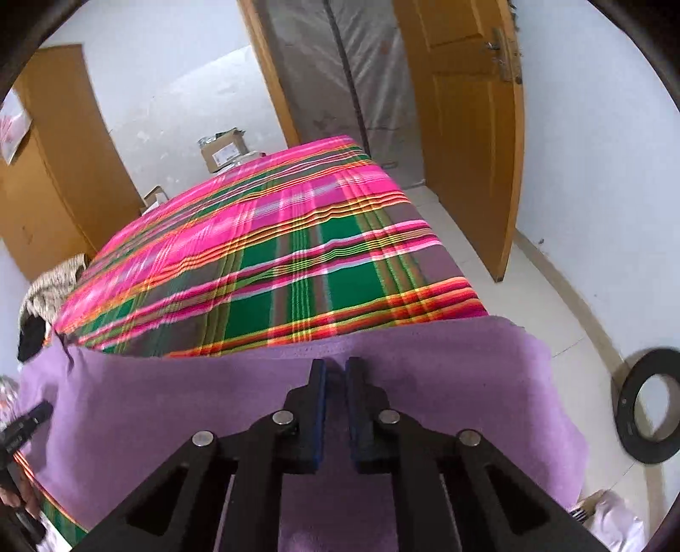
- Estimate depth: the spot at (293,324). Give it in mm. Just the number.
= 169
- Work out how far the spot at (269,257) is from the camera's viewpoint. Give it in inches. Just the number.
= 9.0
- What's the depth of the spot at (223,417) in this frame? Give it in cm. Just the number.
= 12.0
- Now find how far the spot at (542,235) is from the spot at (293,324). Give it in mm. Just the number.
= 1209
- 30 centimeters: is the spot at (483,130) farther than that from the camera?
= Yes
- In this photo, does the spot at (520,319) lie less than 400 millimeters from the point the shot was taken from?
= No
